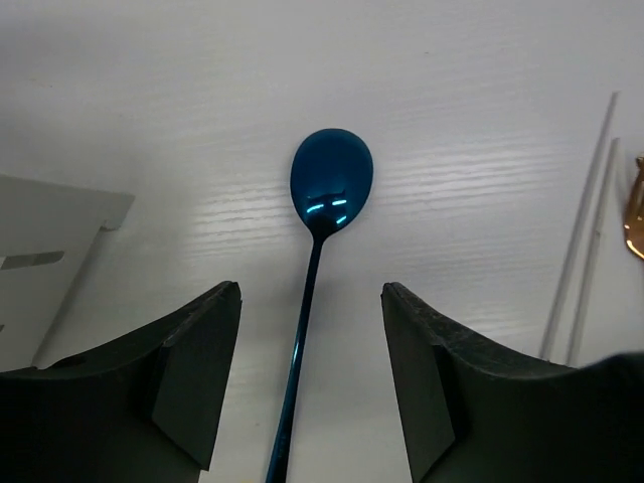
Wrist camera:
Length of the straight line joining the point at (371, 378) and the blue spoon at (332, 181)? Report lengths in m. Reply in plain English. The Euclidean distance from the point at (371, 378) to the blue spoon at (332, 181) measures 0.104 m.
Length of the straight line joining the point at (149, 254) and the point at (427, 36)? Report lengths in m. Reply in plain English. The Euclidean distance from the point at (149, 254) to the point at (427, 36) measures 0.179 m.
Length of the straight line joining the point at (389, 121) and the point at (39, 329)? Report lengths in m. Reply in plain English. The Euclidean distance from the point at (389, 121) to the point at (39, 329) measures 0.195 m.
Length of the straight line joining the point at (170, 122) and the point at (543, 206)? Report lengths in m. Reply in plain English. The Euclidean distance from the point at (170, 122) to the point at (543, 206) measures 0.196 m.
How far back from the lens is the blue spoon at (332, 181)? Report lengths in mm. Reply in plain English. The z-distance from the camera to the blue spoon at (332, 181) is 191 mm.
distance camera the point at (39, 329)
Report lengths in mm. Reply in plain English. The point at (39, 329) sits 179 mm from the camera.
